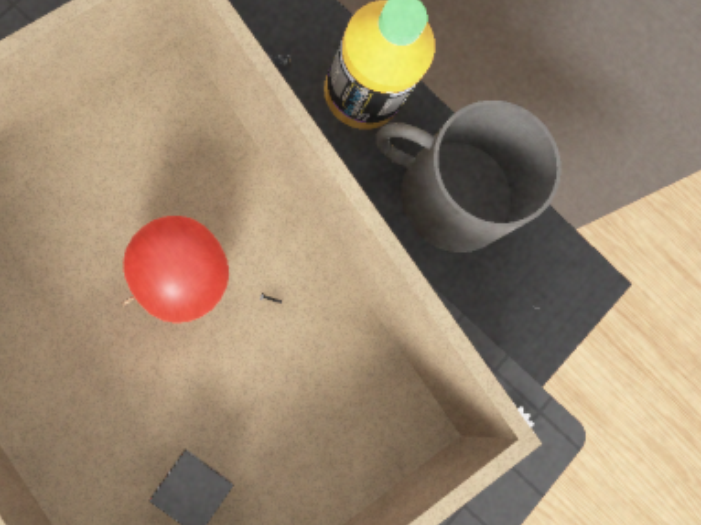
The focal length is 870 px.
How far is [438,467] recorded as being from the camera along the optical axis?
61.5 centimetres

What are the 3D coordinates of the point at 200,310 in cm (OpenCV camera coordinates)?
(-10.3, 3.3, 59.1)

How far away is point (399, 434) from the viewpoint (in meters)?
0.655

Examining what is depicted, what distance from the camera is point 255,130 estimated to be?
65.4 centimetres

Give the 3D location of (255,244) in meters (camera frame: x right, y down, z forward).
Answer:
(-0.072, -0.014, 0.660)

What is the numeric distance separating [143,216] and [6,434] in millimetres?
185

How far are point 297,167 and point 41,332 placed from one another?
8.69 inches

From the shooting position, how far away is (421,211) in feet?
2.144

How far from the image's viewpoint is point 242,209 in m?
0.663

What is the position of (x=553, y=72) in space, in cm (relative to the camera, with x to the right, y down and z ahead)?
(21.3, -20.0, 93.0)

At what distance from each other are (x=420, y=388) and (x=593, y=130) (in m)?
0.432

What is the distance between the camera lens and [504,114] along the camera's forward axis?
2.083 ft

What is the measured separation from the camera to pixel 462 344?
554mm

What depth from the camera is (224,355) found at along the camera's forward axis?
0.641 m

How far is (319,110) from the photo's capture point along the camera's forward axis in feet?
2.271
